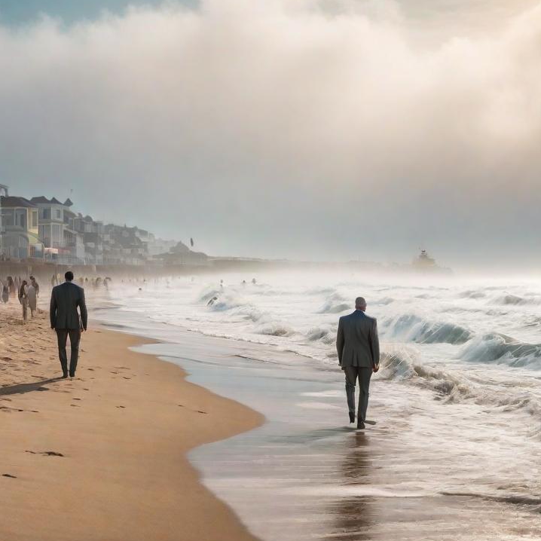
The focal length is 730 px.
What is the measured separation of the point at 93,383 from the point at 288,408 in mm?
3779

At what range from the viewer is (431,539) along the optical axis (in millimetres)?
5920

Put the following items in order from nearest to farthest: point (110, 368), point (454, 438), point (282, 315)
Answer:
point (454, 438)
point (110, 368)
point (282, 315)

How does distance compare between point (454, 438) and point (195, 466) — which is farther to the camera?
point (454, 438)

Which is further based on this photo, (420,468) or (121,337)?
(121,337)

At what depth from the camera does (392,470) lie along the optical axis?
8486mm

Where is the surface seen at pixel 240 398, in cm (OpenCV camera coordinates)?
(-58, 250, 1419)

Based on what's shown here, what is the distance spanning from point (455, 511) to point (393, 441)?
3484mm

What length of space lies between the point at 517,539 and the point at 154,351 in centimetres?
1738

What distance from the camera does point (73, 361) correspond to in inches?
554

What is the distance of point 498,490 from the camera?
24.7 feet

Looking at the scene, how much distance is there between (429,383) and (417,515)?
10232mm

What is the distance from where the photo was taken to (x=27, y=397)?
11.5 meters

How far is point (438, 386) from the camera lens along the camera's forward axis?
16119 mm

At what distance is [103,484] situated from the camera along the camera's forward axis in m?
7.05

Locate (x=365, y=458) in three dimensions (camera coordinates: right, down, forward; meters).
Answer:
(1.19, 2.38, 9.11)

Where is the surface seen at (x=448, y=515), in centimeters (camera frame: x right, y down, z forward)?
(165, 227, 666)

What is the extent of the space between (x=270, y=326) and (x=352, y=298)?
2301cm

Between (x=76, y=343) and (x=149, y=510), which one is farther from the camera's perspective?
(x=76, y=343)

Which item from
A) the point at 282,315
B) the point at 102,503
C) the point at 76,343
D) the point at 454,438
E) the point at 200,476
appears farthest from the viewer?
the point at 282,315

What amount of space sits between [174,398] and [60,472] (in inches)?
250

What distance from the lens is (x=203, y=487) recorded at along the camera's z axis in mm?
7525

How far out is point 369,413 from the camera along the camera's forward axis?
1288 cm
